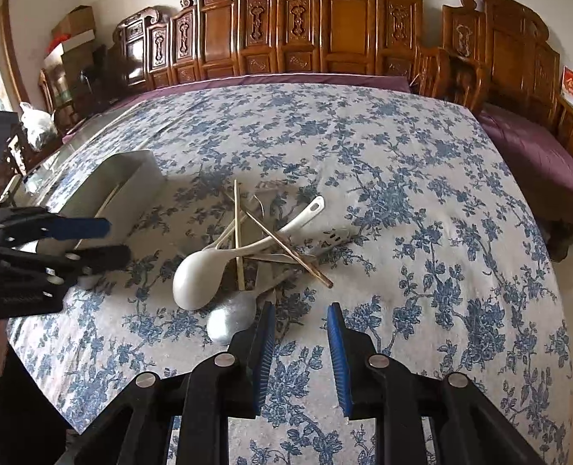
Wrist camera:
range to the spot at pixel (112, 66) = 136.7 centimeters
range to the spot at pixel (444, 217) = 25.9 centimeters
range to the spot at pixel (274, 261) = 24.1 centimeters
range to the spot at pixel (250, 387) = 6.8 centimeters
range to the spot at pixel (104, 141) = 57.0 centimeters
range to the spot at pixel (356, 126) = 41.9 centimeters
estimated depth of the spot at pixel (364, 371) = 7.2 centimeters
